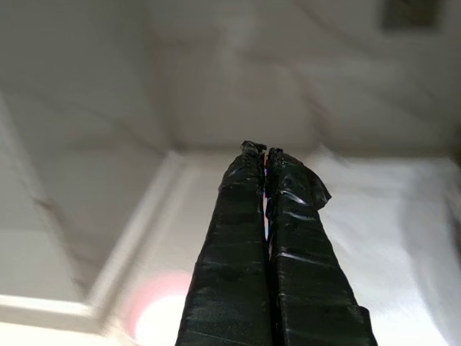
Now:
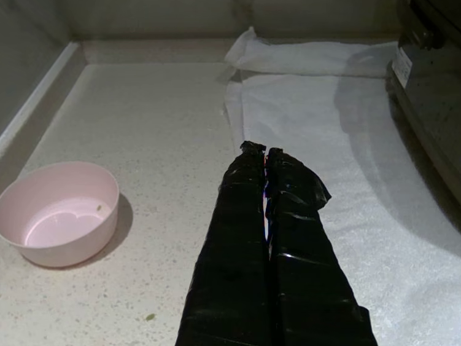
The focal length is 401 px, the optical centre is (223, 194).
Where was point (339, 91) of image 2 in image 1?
[403, 211]
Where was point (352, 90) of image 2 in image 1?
[416, 210]
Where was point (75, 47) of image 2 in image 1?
[178, 158]
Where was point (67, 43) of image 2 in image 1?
[169, 152]
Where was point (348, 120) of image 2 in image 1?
[410, 241]
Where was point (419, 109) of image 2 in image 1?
out of view
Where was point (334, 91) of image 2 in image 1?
[399, 210]
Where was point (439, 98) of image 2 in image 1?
out of view
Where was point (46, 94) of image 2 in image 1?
[156, 203]
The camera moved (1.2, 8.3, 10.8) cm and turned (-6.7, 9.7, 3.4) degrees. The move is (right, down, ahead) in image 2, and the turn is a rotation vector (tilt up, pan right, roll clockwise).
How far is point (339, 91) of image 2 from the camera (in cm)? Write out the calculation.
Same point in image 1: (403, 211)
Lens distortion: small
With the camera's turn undone = (403, 211) rotated by (6.7, -9.7, -3.4) degrees = (326, 156)
Shift in y = 156 - 91 = 65 px
Pixels from centre = 156 - 194 = -38 px
Depth = (focal length · move down - pixels from centre · move ahead) / shift = (401 · 8.3 - (-38) · 10.8) / 65 = (3328.3 - (-410.4)) / 65 = 3738.7 / 65 = 57.5 cm
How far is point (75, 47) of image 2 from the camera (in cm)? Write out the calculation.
Same point in image 1: (178, 158)
Lens distortion: small
With the camera's turn undone = (178, 158) rotated by (6.7, -9.7, -3.4) degrees = (102, 113)
Shift in y = 113 - 47 = 66 px
Pixels from centre = 113 - 194 = -81 px
Depth = (focal length · move down - pixels from centre · move ahead) / shift = (401 · 8.3 - (-81) · 10.8) / 66 = (3328.3 - (-874.8)) / 66 = 4203.1 / 66 = 63.7 cm
